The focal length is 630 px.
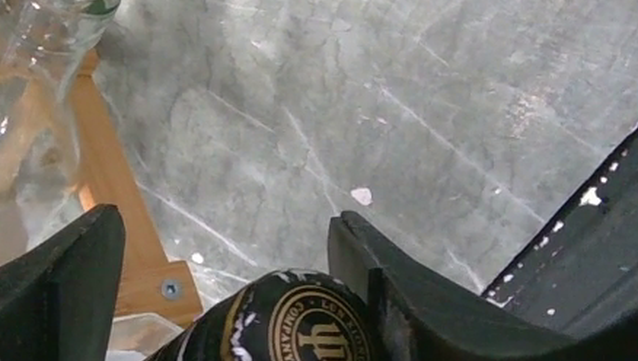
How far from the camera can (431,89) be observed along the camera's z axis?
23.5 cm

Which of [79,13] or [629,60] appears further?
[629,60]

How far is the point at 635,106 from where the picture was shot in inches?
8.87

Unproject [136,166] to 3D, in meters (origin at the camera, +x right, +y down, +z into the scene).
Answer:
(-0.088, -0.007, 0.295)

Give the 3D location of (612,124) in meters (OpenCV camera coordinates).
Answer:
(0.102, -0.020, 0.232)

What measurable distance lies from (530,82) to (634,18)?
37mm

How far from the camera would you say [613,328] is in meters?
0.042

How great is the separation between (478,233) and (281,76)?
0.365ft

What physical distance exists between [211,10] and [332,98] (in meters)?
0.057

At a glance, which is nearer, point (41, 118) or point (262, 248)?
point (41, 118)

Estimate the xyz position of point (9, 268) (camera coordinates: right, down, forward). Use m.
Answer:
(-0.051, 0.015, 0.100)

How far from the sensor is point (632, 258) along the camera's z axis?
273 mm

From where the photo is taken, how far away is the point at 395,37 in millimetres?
222

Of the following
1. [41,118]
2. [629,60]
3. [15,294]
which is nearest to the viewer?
[15,294]

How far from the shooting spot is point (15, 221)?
0.661ft

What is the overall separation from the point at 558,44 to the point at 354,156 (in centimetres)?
8.9

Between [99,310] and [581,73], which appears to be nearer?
[99,310]

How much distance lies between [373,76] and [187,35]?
73 millimetres

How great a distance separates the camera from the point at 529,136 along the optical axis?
0.242 meters

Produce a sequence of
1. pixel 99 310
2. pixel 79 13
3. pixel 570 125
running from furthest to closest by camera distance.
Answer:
pixel 570 125
pixel 79 13
pixel 99 310

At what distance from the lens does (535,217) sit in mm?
270

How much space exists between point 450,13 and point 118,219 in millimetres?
129

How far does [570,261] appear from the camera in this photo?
283mm
